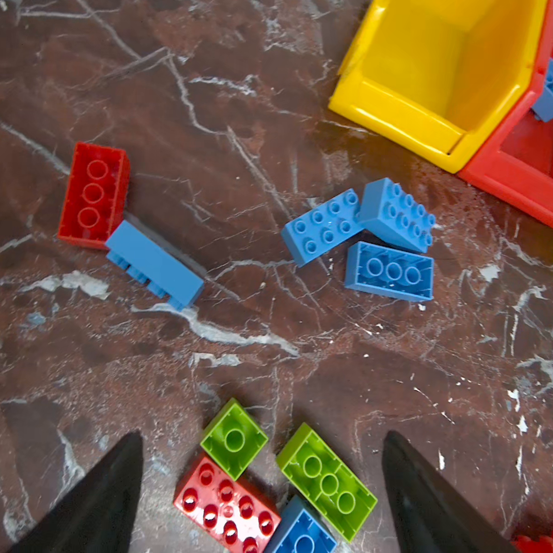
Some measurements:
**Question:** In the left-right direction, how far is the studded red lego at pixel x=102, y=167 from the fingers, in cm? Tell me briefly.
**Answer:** 10.8 cm left.

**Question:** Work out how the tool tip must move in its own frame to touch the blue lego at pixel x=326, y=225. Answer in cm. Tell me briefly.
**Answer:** 5.3 cm right, 1.2 cm up and 16.8 cm forward from the fingertips.

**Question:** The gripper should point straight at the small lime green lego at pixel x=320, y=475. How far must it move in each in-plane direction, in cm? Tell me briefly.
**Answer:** Just 4.1 cm right and 11.9 cm down.

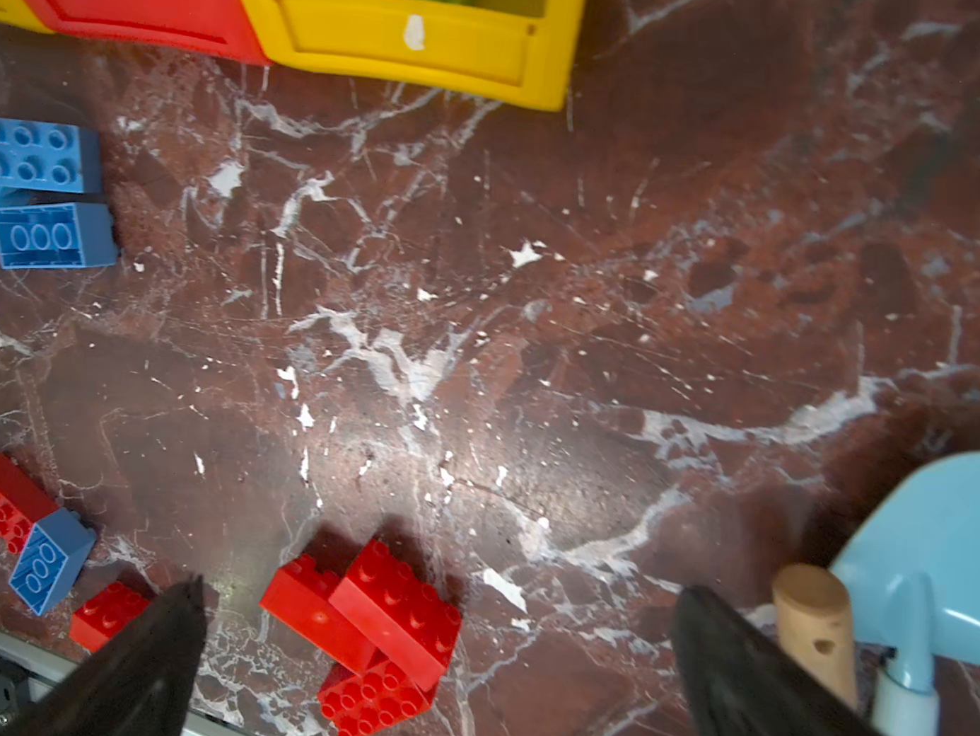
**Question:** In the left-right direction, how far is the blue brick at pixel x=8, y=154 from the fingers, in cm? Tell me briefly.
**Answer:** 21.7 cm left.

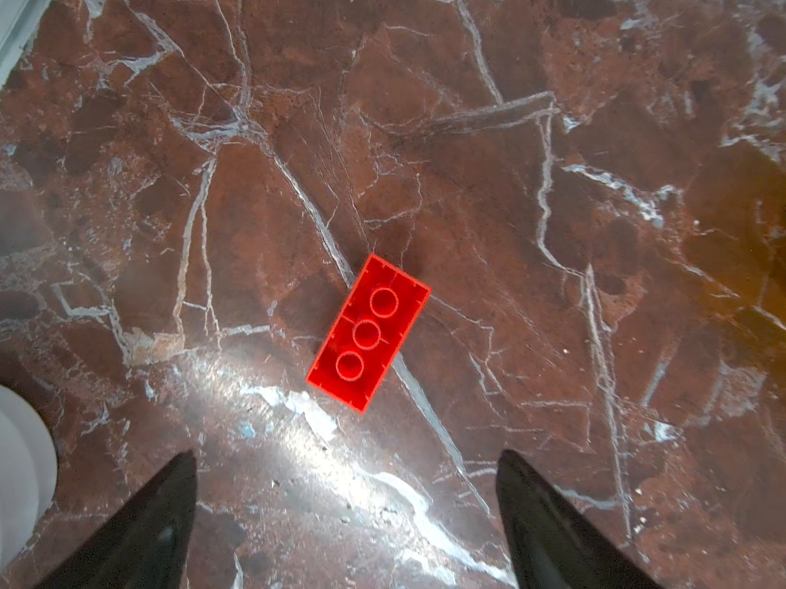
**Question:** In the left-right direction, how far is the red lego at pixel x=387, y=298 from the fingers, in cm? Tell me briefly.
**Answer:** 2.1 cm right.

